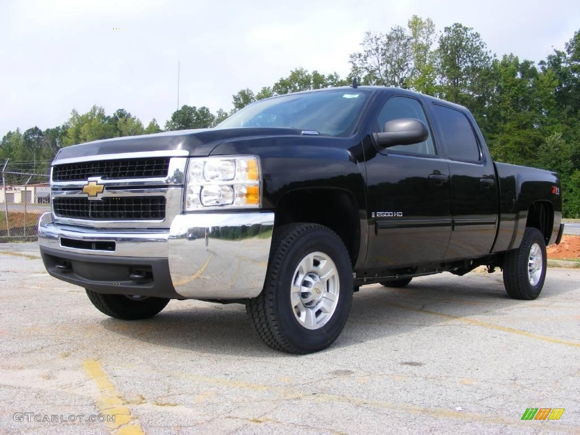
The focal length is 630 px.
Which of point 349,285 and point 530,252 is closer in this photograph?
point 349,285

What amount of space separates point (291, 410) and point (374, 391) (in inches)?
21.8

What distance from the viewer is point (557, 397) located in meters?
3.28

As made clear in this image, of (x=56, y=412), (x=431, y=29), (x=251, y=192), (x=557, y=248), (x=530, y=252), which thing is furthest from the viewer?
(x=431, y=29)

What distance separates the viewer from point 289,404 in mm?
3090

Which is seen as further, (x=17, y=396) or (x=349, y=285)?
(x=349, y=285)

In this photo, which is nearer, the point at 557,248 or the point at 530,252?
the point at 530,252

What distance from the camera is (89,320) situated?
521 centimetres

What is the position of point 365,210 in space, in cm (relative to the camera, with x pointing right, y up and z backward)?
(55, 5, -455)

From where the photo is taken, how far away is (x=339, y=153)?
4.38 m

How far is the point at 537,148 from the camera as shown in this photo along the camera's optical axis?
50.6 m

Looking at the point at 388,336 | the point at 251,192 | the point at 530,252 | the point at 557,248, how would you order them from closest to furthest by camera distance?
the point at 251,192
the point at 388,336
the point at 530,252
the point at 557,248

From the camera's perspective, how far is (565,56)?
6950cm

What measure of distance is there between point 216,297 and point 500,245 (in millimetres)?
3692

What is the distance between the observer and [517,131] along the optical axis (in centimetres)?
5153

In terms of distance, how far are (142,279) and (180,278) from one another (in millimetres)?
296

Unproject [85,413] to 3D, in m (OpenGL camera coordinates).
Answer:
(-0.95, -0.91, -2.93)

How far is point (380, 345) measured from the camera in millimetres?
4449

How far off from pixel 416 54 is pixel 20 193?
48.4 metres

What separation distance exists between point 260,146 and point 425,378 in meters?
1.68

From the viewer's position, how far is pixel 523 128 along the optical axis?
177ft

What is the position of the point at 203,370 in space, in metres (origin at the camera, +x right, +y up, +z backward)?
(-0.51, -0.89, -3.69)

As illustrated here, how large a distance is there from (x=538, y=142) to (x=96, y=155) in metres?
51.8
